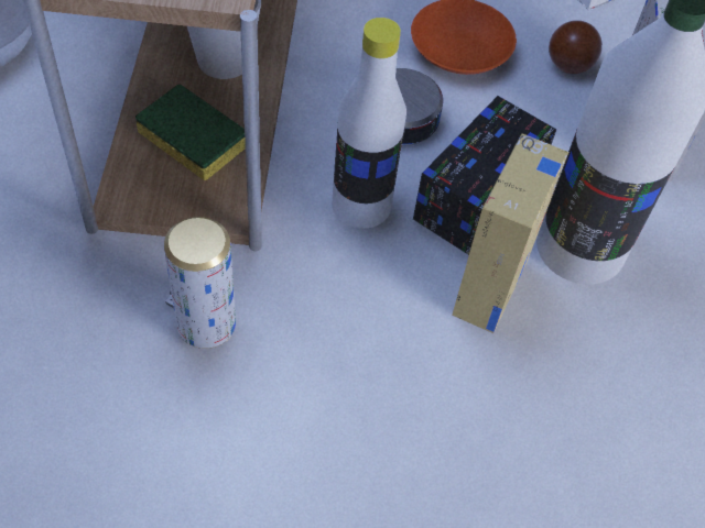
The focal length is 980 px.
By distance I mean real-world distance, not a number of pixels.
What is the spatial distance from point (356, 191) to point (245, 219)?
112 mm

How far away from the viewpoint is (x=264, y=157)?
98.7 cm

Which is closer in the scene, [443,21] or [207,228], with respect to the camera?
[207,228]

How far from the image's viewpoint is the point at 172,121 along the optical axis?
3.196ft

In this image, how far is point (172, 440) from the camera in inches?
32.63

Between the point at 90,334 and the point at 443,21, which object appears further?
the point at 443,21

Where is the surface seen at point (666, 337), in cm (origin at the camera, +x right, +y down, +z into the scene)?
(29.3, 6.8, 91.8)

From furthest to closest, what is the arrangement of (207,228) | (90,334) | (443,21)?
(443,21)
(90,334)
(207,228)

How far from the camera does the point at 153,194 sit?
0.95m

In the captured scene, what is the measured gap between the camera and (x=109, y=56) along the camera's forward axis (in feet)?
3.53

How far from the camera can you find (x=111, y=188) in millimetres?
953

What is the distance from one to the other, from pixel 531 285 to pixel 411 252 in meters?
0.12

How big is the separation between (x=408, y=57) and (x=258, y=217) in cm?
31.5

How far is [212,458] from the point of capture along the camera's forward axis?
822mm

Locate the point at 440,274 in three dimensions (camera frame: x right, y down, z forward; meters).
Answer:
(0.084, 0.010, 0.941)

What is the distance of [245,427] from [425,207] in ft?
0.91

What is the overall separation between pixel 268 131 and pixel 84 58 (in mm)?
234

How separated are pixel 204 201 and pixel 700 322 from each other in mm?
486

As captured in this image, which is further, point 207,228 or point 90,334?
point 90,334

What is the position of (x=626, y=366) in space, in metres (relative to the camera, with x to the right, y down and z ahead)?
(0.249, 0.094, 0.898)

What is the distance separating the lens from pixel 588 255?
2.978 feet

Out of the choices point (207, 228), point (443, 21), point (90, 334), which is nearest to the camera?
point (207, 228)

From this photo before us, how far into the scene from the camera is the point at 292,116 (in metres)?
1.04
